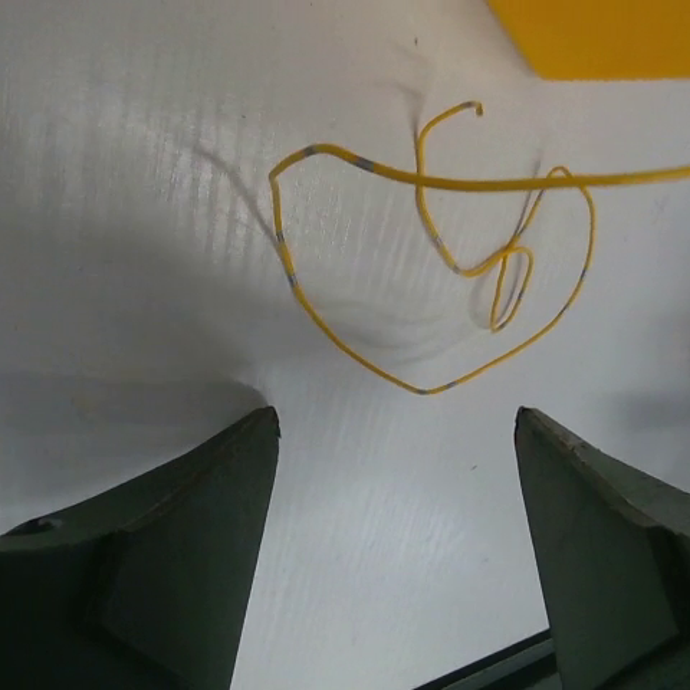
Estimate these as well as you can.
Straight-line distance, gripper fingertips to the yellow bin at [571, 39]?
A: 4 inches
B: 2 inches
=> A
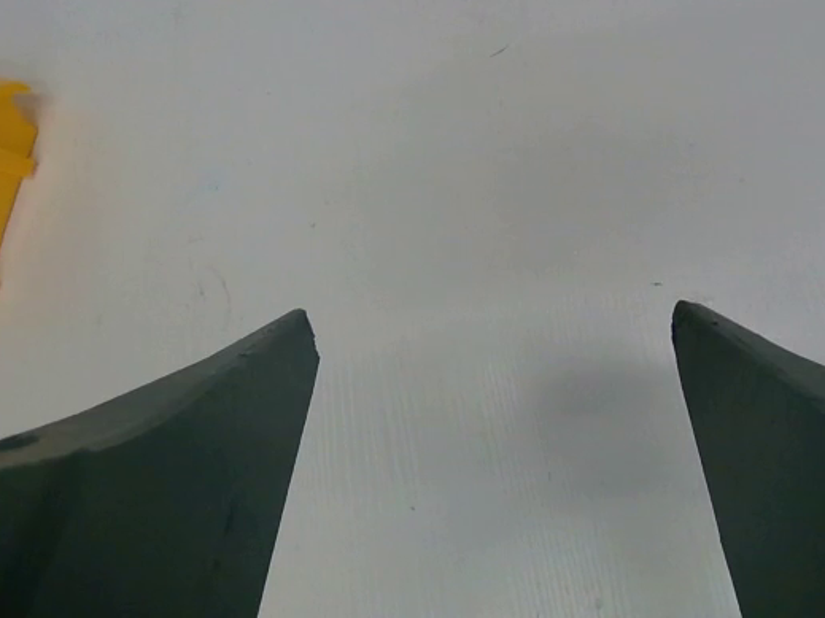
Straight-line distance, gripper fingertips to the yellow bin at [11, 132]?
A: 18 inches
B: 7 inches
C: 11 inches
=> A
